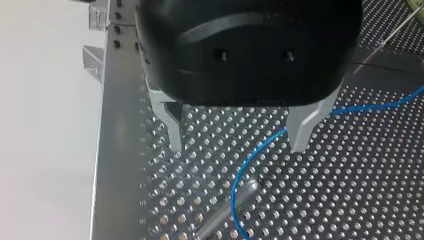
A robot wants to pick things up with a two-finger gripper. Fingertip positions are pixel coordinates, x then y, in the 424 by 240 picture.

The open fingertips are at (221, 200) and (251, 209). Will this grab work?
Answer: Yes

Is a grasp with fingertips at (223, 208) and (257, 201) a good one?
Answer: Yes

